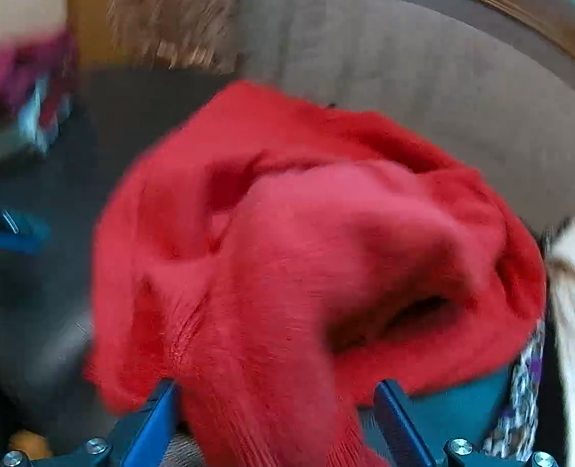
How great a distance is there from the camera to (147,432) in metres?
0.073

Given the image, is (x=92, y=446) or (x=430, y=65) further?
(x=430, y=65)

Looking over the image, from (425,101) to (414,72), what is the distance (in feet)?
0.219

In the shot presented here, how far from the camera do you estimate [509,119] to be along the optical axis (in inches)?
18.71

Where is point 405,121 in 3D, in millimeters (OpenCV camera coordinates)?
(255, -254, 622)

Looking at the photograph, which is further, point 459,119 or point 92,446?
point 459,119

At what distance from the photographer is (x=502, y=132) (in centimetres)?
49.7

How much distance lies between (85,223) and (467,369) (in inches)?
14.04

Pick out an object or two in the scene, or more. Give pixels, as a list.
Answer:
- patterned cloth [516,418]
- sweater [302,256]

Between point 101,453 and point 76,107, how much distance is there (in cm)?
61.9

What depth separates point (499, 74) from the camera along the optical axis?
0.444 meters

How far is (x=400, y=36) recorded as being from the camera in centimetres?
52.0

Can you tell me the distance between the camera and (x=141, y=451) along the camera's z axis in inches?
2.60

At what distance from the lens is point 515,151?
1.630ft

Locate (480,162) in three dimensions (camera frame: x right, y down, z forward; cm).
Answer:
(40.4, -16.8, 56.0)

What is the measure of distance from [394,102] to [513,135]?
262 mm

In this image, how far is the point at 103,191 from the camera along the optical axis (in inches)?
11.65
